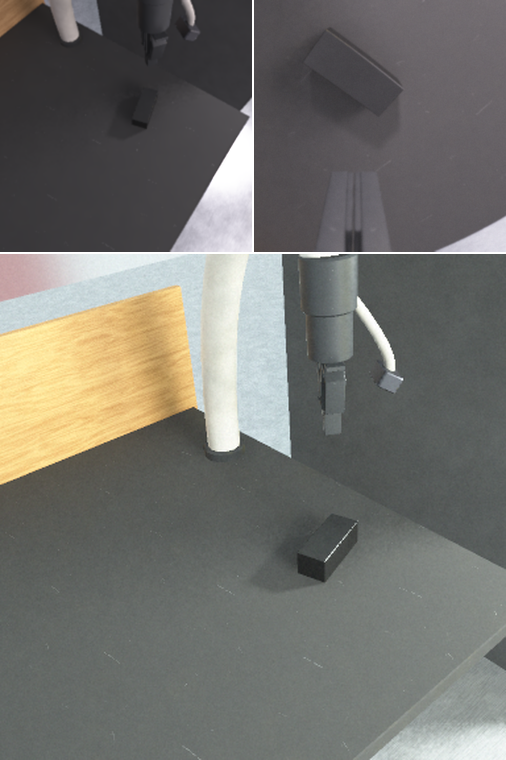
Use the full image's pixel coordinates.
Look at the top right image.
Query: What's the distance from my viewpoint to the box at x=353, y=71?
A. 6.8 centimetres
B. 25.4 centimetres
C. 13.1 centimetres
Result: B. 25.4 centimetres
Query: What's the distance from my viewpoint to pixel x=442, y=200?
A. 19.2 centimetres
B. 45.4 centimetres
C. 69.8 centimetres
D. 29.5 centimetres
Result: B. 45.4 centimetres
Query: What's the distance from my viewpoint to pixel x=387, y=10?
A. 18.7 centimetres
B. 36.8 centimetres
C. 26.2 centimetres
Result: C. 26.2 centimetres
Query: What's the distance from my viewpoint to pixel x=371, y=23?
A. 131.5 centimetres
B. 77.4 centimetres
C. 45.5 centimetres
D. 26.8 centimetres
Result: D. 26.8 centimetres
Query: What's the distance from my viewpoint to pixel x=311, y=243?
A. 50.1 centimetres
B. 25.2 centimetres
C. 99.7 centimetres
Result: A. 50.1 centimetres
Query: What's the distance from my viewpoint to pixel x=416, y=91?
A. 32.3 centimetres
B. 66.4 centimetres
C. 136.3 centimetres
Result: A. 32.3 centimetres
